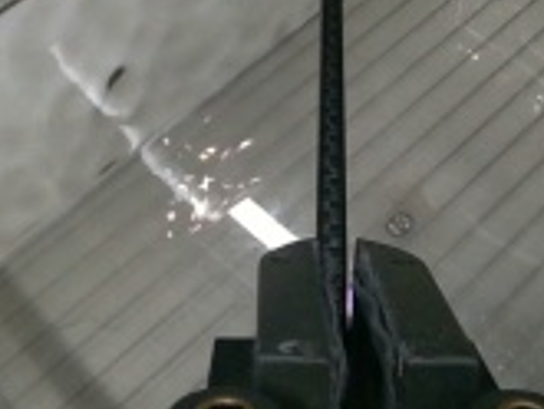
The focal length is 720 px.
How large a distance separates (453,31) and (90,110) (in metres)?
0.121

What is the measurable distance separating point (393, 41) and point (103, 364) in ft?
0.451

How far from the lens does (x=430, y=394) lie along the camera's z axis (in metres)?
0.074

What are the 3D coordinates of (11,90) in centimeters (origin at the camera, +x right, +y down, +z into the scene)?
(-6.3, -2.7, 17.4)

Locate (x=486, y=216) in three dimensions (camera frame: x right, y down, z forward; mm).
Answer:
(61, 4, 205)

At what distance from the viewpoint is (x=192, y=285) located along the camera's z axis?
20.2 cm

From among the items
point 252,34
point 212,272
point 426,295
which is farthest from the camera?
point 252,34

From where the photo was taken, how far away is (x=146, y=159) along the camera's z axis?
222 mm

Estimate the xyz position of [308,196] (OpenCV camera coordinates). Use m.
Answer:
(0.011, -0.002, 0.212)

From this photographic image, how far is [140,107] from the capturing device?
0.695 ft

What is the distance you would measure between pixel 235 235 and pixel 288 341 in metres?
0.129

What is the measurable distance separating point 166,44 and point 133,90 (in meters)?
0.016

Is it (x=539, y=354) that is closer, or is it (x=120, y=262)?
(x=539, y=354)

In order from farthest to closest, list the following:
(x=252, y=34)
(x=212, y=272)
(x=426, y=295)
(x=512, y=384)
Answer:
1. (x=252, y=34)
2. (x=212, y=272)
3. (x=512, y=384)
4. (x=426, y=295)

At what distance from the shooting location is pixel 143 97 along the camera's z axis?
211 millimetres

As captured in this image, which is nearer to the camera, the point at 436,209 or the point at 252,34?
the point at 436,209

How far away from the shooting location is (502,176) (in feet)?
0.693

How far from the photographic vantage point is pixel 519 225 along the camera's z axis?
8.00 inches

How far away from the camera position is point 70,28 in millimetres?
176

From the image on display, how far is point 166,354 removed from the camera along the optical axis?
193 mm

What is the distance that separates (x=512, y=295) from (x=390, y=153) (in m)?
0.055

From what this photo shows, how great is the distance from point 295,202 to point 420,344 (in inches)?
5.36
